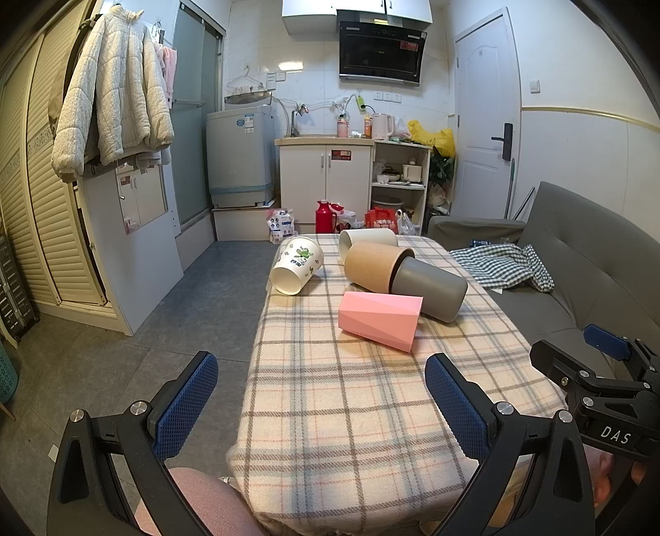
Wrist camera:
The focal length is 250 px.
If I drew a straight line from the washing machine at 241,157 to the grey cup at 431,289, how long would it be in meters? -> Approximately 1.82 m
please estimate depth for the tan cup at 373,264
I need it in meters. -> Approximately 0.37 m
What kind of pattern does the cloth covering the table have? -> A plaid pattern
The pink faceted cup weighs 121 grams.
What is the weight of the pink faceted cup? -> 121 grams
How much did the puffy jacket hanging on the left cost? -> I can't tell the jacket's price from the photo.
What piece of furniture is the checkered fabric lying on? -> The grey sofa
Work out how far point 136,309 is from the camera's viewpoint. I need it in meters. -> Approximately 1.04 m
